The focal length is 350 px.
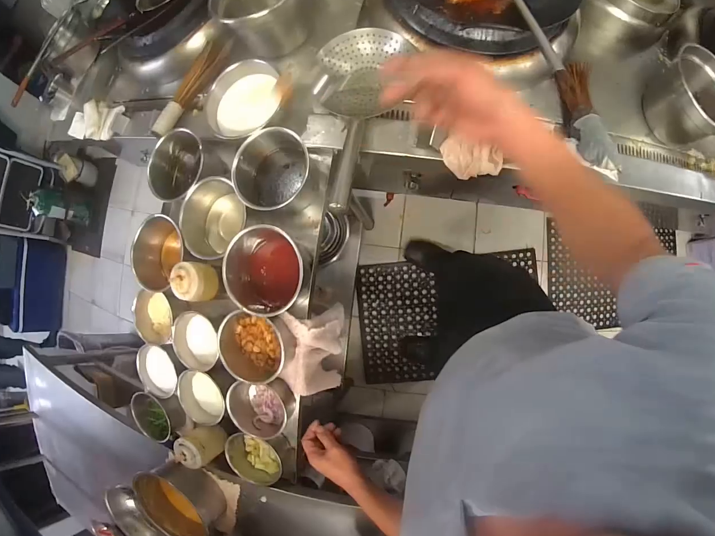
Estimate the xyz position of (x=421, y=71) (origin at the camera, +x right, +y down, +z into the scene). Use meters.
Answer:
(0.057, -0.185, 0.290)

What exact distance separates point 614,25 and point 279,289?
1.096m

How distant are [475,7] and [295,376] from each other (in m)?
0.855

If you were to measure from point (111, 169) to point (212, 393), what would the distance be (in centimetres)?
162.9

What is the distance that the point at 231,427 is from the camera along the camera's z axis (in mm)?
691

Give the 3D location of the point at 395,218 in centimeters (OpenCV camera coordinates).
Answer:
(14.9, -19.7, 137.5)

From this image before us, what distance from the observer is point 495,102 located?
280 millimetres

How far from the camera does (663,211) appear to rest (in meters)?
1.225

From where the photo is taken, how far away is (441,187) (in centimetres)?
125.4

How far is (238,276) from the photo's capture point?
656mm

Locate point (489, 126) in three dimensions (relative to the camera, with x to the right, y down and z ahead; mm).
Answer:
(126, -136, 301)

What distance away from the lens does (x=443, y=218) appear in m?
1.358

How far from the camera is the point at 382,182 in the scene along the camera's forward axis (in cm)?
131.2

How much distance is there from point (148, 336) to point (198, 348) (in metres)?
0.135

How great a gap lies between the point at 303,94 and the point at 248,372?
1.993 feet

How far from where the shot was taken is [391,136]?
2.108ft

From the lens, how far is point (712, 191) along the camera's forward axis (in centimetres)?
51.2
